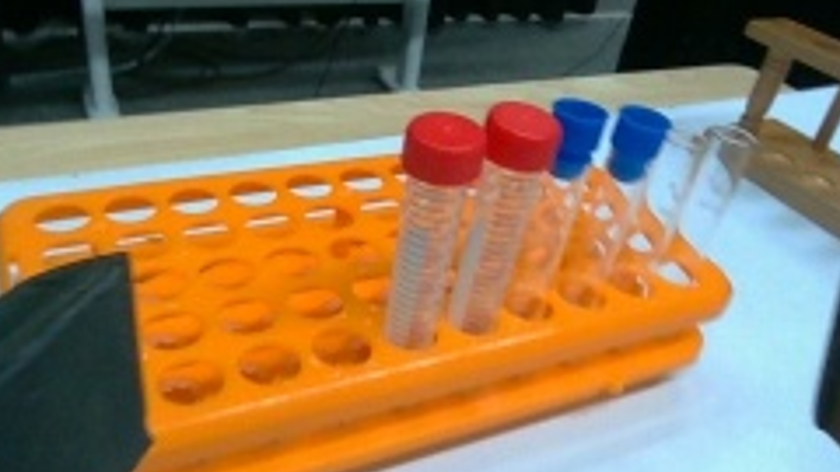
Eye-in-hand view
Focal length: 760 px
1. I need the width of the red cap at [442, 134]. In centimetres, please. Number only.
2.1
2. How far off is the red cap at [442, 134] from the orange rack at [292, 403] in centimetres? Number only.
8.5
3. For this image, determine the depth of the orange rack. In centimetres, please. Number only.
21.1
